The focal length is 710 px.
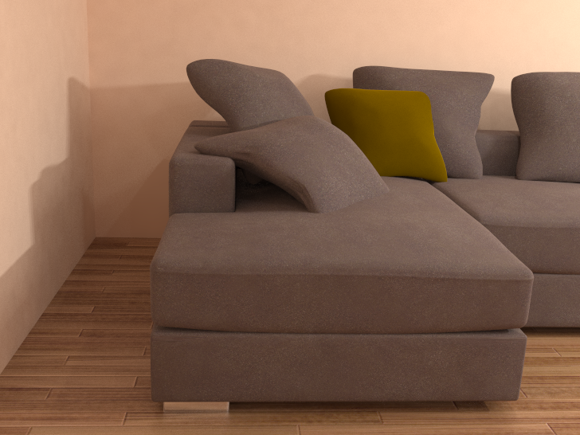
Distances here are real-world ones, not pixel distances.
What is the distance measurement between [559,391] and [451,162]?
1.44 metres

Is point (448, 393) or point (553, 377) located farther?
point (553, 377)

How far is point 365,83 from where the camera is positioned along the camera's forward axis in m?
3.91

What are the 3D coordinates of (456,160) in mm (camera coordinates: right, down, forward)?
(870, -298, 3692)

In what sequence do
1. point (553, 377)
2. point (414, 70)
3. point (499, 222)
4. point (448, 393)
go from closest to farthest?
point (448, 393)
point (553, 377)
point (499, 222)
point (414, 70)

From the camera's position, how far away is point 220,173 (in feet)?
9.22

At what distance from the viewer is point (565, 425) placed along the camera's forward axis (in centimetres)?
238

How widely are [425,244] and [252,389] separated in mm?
763

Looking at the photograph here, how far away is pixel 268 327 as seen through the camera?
2293 millimetres

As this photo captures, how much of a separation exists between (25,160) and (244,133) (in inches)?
35.1

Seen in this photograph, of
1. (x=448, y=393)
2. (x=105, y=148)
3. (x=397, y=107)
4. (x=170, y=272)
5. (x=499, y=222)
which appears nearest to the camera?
(x=170, y=272)

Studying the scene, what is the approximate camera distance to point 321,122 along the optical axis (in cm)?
312

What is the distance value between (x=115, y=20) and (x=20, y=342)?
6.56 ft

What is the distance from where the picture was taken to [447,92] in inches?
148

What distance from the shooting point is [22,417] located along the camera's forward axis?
2.32m

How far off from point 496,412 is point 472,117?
1813 mm

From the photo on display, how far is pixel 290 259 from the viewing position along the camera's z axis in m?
2.27

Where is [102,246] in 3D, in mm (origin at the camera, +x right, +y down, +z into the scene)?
(-1095, 170, 4143)

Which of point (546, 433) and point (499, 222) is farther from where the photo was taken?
point (499, 222)

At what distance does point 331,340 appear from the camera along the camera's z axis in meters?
2.32

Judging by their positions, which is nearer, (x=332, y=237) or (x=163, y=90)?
(x=332, y=237)

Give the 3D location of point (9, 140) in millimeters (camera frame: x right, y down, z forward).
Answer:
(-1052, -288, 2682)

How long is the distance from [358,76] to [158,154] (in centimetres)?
126
